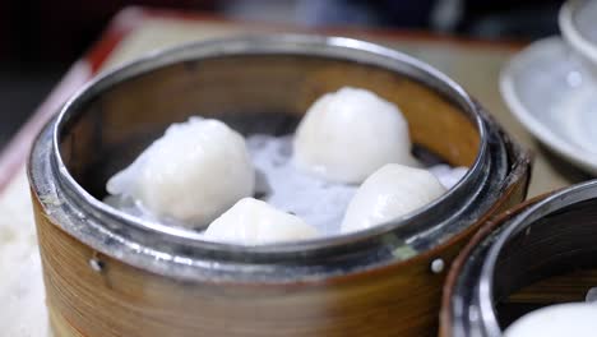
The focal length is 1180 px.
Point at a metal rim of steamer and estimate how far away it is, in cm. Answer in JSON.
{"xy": [271, 257], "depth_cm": 34.7}
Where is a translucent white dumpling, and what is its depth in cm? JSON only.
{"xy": [189, 172], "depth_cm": 42.0}
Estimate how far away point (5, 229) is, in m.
0.450
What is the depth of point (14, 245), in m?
0.441
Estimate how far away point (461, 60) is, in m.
0.590
